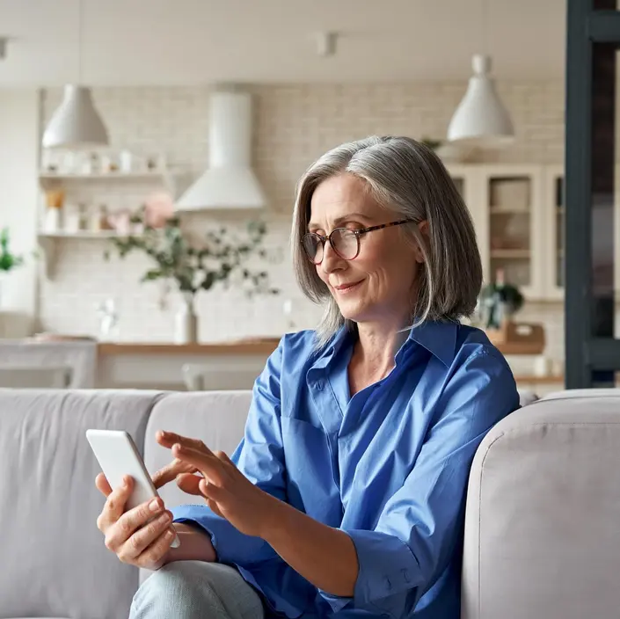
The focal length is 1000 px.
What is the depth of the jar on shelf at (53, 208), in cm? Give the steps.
Opposite edges: (55, 189), (52, 232)
Physical size ≈ 34.1 cm
Size in pixels = √((55 - 52)² + (232 - 189)²) = 43 px
Distance from the camera = focal length × physical size / size in pixels = 1000 × 34.1 / 43 = 793.0 cm
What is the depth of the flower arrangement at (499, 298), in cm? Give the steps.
Opposite edges: (482, 317), (517, 287)
Physical size ≈ 26.3 cm
Size in pixels = √((517 - 482)² + (317 - 287)²) = 46 px
Distance from the camera = focal length × physical size / size in pixels = 1000 × 26.3 / 46 = 571.7 cm
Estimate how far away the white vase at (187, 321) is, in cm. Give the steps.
Opposite edges: (186, 292), (186, 344)
Physical size ≈ 27.1 cm
Size in pixels = 344 - 292 = 52 px
Distance from the camera = focal length × physical size / size in pixels = 1000 × 27.1 / 52 = 521.2 cm
